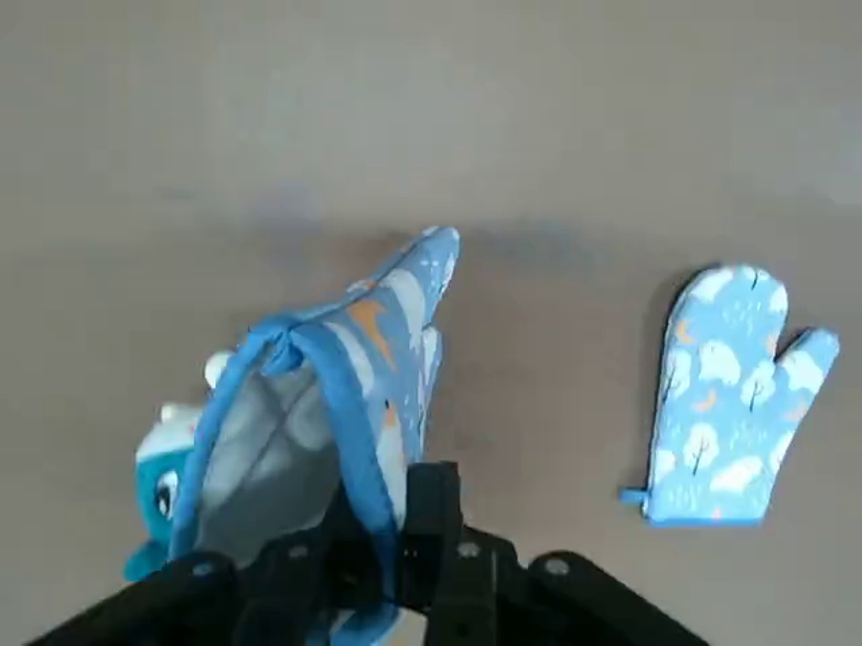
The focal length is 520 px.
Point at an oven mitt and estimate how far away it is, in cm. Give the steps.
Pixel: (732, 407)
Edges: (668, 525), (778, 281)
Apparent size = √((778 − 668)² + (525 − 281)²) = 268 px
Real size ≈ 25.5 cm
Depth = focal length × real size / apparent size = 520 × 25.5 / 268 = 49.5 cm
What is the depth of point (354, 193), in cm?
41.5
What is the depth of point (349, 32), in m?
0.383
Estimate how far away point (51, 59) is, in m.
0.370
